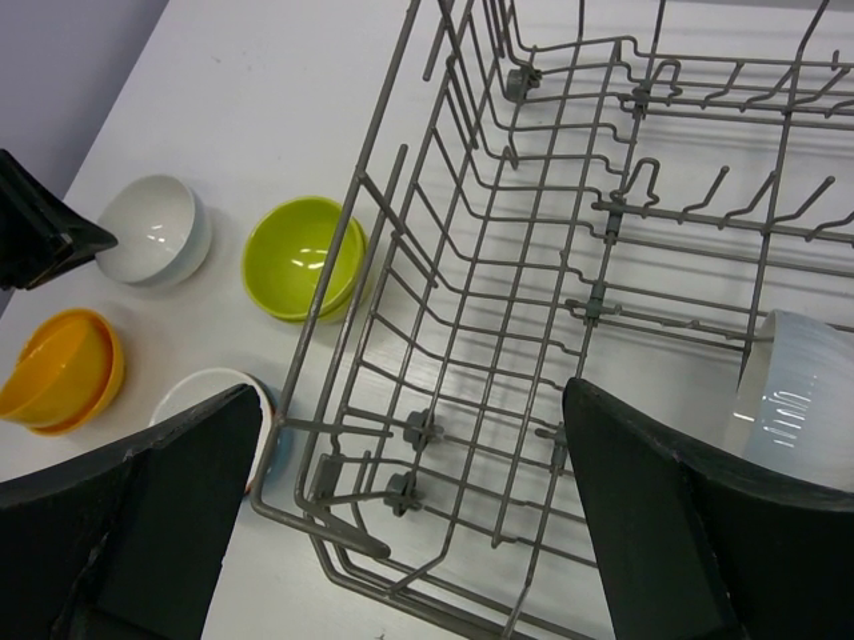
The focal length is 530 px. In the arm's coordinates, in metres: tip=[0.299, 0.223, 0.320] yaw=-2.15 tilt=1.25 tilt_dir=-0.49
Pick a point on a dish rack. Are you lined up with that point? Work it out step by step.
Dish rack: pixel (597, 220)
Going straight down, the gripper lands at: (516, 469)
Gap right in the picture ~ 0.077 m
Gap up in the picture ~ 0.203 m
Picture right, in the arm's axes = (cos(yaw), sin(yaw)) = (cos(-2.15), sin(-2.15)) = (-0.547, -0.837)
Picture up, in the arm's axes = (-sin(yaw), cos(yaw)) = (0.837, -0.547)
Move = gap right * picture right + gap up * picture up = 0.077 * (-0.547, -0.837) + 0.203 * (0.837, -0.547) = (0.128, -0.175) m
Target = tip + move = (0.299, 0.223) + (0.128, -0.175) = (0.427, 0.048) m
Length of the move = sqrt(0.128**2 + (-0.175)**2) = 0.217 m
Lined up (within 0.02 m)? 0.217 >= 0.02, so no
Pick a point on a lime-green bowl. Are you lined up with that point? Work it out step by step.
Lime-green bowl: pixel (286, 250)
Going straight down, the gripper lands at: (516, 469)
Gap right in the picture ~ -0.198 m
Gap up in the picture ~ 0.201 m
Picture right, in the arm's axes = (cos(yaw), sin(yaw)) = (cos(-2.15), sin(-2.15)) = (-0.547, -0.837)
Picture up, in the arm's axes = (-sin(yaw), cos(yaw)) = (0.837, -0.547)
Move = gap right * picture right + gap up * picture up = -0.198 * (-0.547, -0.837) + 0.201 * (0.837, -0.547) = (0.277, 0.056) m
Target = tip + move = (0.299, 0.223) + (0.277, 0.056) = (0.576, 0.279) m
Length of the move = sqrt(0.277**2 + 0.056**2) = 0.283 m
Lined up (within 0.02 m)? 0.283 >= 0.02, so no
